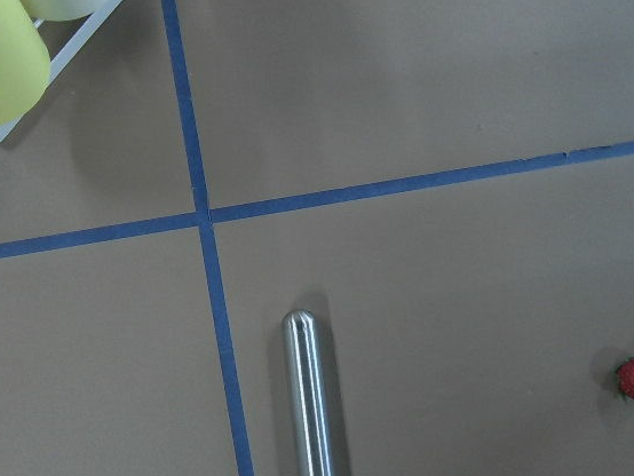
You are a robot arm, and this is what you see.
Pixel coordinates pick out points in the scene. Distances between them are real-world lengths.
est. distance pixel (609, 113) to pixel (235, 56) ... 0.277m
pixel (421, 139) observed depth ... 0.382m
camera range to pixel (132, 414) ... 0.353m
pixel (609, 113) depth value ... 0.395m
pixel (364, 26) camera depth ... 0.384m
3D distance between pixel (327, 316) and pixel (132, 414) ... 0.146m
